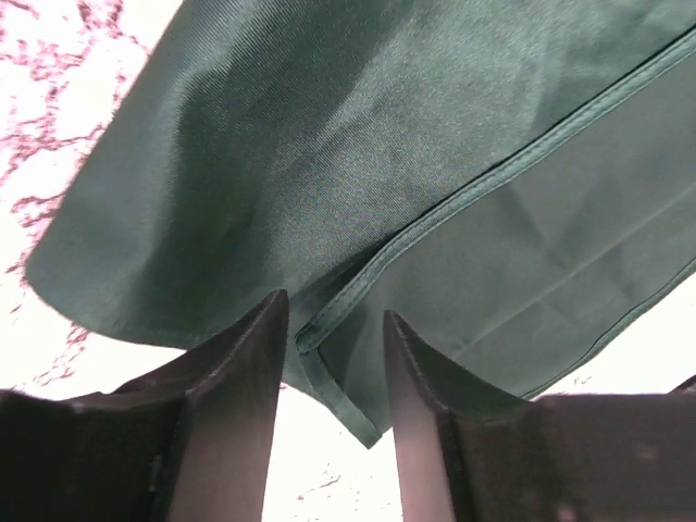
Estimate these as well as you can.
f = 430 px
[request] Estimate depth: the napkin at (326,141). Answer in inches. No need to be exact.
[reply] 5
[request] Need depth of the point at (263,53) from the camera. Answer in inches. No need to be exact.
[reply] 4
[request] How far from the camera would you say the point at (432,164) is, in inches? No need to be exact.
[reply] 6
